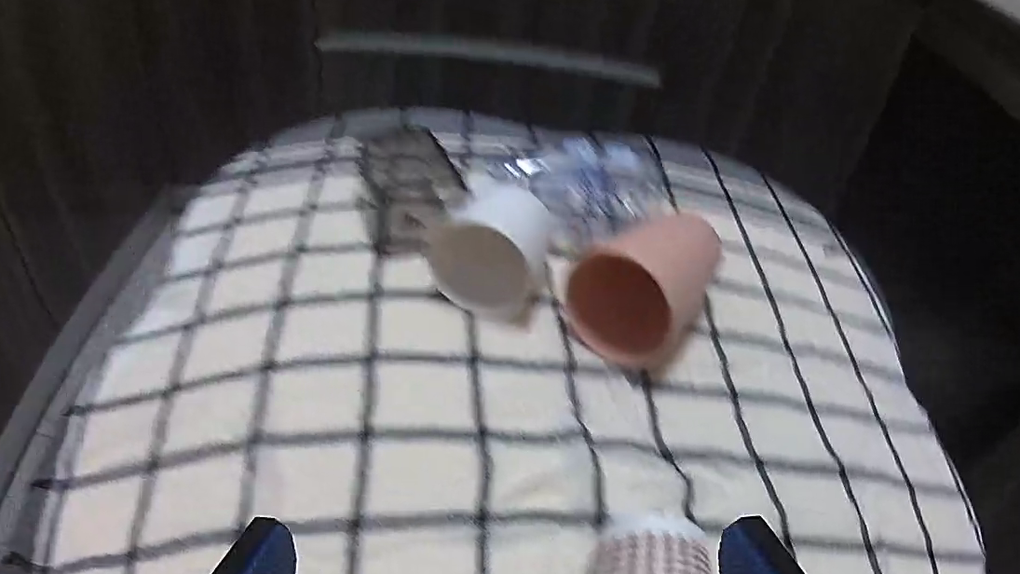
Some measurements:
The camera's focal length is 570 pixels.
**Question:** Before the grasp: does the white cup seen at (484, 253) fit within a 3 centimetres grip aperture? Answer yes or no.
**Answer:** no

